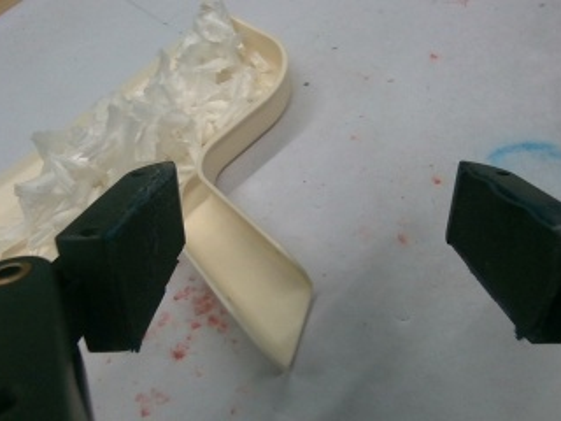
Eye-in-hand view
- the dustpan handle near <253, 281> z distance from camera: 147 millimeters
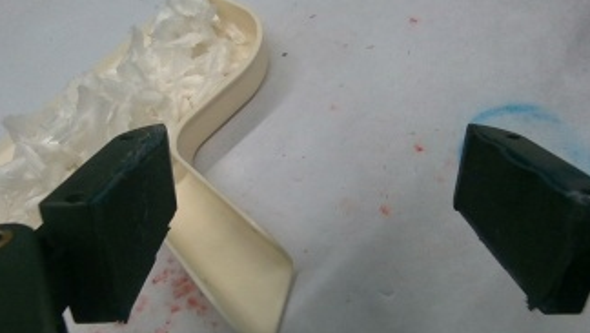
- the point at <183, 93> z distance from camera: 178 millimeters
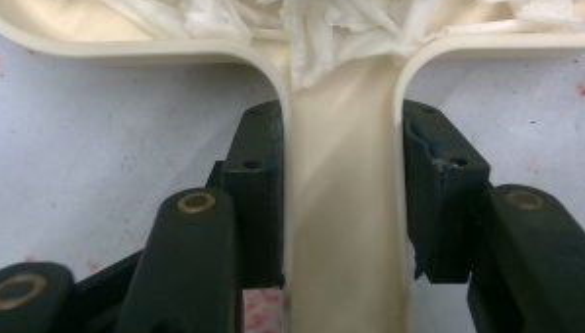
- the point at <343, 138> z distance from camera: 99 millimeters
